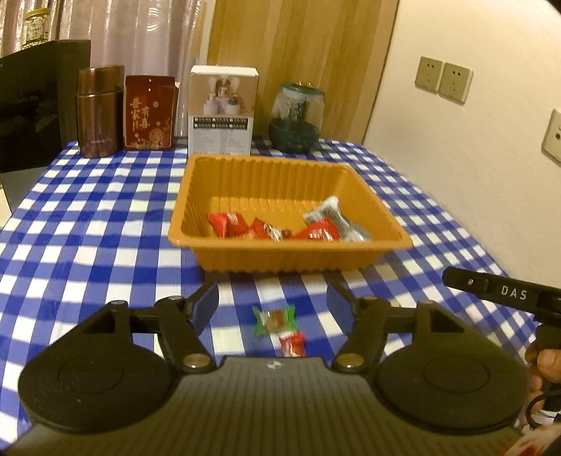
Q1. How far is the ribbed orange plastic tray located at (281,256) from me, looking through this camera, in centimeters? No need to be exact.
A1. Around 27 centimeters.

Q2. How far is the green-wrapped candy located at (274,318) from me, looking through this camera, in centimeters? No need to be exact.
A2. Around 24 centimeters.

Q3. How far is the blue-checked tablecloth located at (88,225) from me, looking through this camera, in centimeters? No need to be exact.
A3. Around 30 centimeters.

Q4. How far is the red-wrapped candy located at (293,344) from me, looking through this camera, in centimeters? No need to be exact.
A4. Around 21 centimeters.

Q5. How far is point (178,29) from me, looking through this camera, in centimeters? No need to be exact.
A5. Around 101 centimeters.

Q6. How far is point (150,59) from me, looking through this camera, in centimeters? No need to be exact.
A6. Around 108 centimeters.

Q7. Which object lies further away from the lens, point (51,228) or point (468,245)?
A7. Point (468,245).

